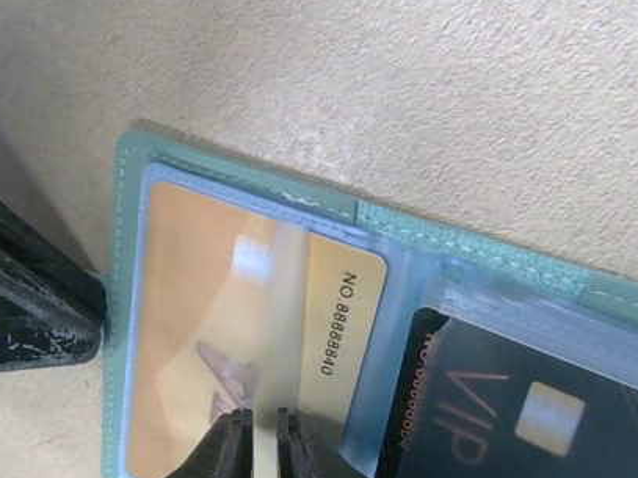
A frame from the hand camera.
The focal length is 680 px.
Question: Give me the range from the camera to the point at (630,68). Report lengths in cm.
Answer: 11.0cm.

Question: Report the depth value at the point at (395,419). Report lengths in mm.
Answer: Somewhere near 124mm.

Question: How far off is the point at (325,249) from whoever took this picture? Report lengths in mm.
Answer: I'd say 136mm.

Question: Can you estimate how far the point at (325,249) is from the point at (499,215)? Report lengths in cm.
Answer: About 3.4cm.

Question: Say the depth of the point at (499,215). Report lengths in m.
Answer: I'd say 0.125m.

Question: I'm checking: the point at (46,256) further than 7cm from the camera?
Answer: yes

